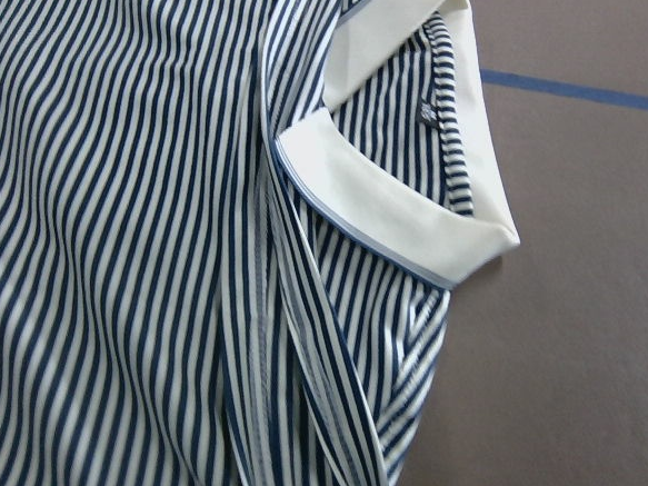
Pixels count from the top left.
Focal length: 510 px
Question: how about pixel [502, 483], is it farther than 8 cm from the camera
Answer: yes

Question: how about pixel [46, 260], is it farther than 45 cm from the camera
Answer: no

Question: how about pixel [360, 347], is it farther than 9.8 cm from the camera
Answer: yes

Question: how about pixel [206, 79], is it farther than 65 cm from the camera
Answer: no

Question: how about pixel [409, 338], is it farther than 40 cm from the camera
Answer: no

